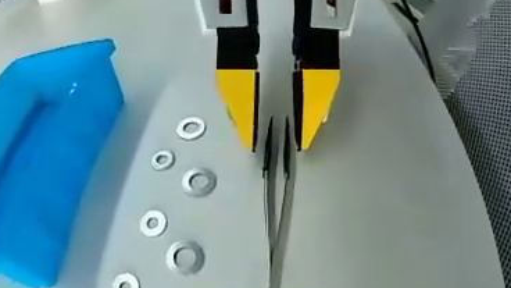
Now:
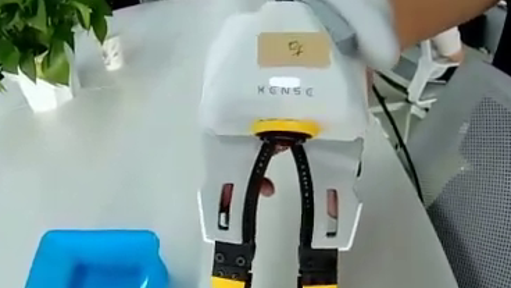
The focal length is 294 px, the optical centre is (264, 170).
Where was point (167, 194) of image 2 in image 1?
[148, 42]
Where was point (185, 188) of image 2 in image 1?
[168, 37]
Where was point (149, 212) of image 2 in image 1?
[125, 56]
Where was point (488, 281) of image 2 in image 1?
[508, 176]
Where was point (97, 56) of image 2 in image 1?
out of view
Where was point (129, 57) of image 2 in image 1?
out of view
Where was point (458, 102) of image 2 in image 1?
out of view
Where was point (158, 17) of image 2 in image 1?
out of view
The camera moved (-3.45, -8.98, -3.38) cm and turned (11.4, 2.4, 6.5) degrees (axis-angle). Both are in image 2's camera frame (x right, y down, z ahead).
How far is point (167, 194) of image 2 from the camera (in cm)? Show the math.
In image 1: (148, 42)
Lens distortion: too large to triangulate
Depth ≈ 31.6 cm
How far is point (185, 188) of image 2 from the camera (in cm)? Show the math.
In image 1: (168, 37)
Lens distortion: too large to triangulate
Depth ≈ 32.0 cm
